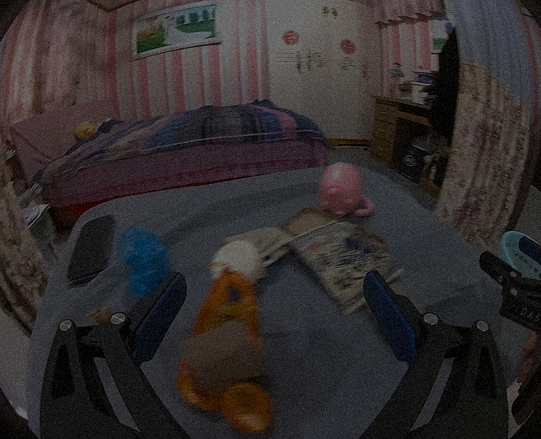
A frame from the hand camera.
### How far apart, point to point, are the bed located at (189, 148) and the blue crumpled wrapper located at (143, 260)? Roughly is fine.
About 1.0 meters.

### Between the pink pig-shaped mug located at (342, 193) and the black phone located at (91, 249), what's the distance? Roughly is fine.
About 0.4 meters.

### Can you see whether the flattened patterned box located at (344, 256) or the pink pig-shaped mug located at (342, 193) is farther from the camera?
The pink pig-shaped mug.

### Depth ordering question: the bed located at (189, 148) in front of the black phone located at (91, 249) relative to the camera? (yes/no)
No.

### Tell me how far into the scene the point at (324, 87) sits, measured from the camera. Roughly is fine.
About 2.2 meters.

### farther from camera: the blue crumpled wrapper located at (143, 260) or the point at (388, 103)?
The point at (388, 103).

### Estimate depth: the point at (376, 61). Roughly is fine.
About 2.1 meters.

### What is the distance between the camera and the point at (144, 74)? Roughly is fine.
About 2.1 meters.

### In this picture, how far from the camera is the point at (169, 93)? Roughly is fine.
About 2.4 meters.

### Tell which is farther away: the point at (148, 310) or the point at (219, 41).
The point at (219, 41).

